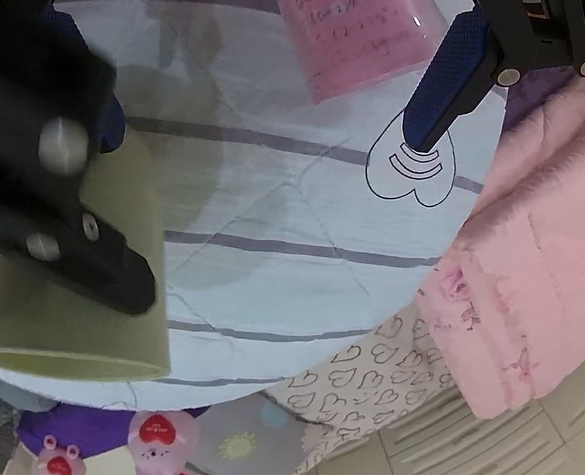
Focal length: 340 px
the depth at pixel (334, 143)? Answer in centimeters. 17.1
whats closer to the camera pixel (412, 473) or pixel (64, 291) pixel (64, 291)
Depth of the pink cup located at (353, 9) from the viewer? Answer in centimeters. 9.7
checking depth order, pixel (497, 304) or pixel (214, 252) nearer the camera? pixel (214, 252)
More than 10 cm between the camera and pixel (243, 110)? Yes.
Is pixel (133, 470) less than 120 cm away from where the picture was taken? Yes.
